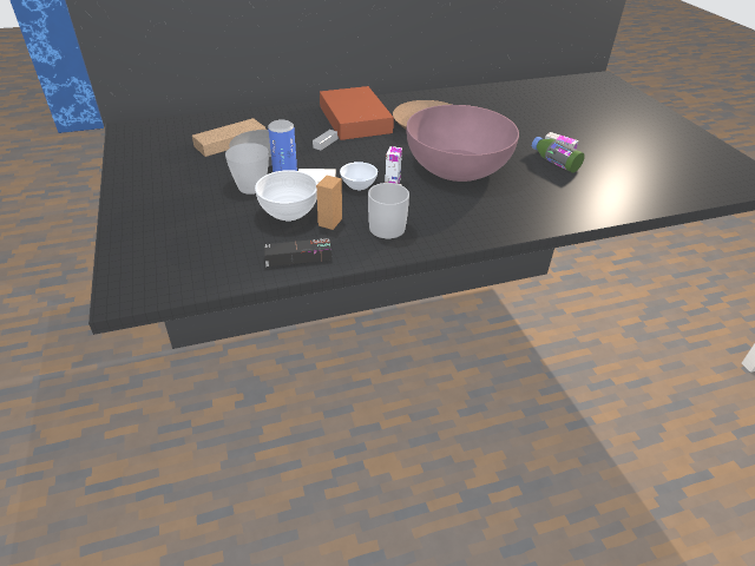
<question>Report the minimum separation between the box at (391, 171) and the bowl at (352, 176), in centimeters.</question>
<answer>1.8</answer>
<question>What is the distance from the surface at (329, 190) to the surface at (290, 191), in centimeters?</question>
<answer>14.8</answer>
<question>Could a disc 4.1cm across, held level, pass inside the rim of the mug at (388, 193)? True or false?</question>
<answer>true</answer>
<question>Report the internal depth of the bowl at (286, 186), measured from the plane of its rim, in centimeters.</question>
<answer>6.2</answer>
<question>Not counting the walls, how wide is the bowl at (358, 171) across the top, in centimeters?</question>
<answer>7.4</answer>
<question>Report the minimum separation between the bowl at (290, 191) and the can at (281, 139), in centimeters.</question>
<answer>4.4</answer>
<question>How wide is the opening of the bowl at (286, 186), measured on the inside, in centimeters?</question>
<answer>11.6</answer>
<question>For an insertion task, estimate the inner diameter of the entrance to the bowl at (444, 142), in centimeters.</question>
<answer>24.5</answer>
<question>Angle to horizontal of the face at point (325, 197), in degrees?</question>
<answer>90</answer>
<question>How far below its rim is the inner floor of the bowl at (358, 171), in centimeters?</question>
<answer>3.0</answer>
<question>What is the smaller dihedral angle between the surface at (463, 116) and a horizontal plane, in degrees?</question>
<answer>79</answer>
